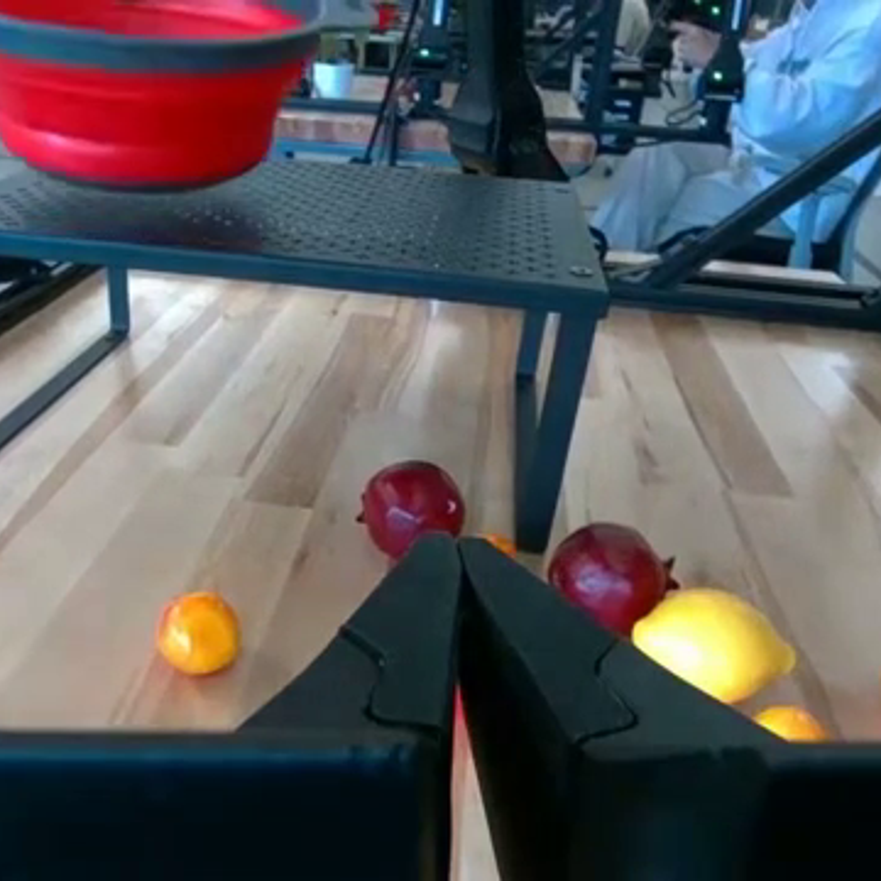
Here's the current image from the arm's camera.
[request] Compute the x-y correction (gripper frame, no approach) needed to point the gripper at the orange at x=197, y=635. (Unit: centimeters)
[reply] To center the orange at x=197, y=635 on the tool axis, the gripper moves 8.3 centimeters to the left and 11.7 centimeters down.
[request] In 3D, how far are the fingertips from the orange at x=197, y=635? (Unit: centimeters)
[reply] Estimated at 21.9 centimeters.
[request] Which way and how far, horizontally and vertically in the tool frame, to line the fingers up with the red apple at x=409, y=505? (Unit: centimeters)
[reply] It's 0.1 centimeters to the right and 9.4 centimeters down in the gripper's frame.
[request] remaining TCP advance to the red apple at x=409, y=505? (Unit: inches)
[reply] Close to 9.3 inches.
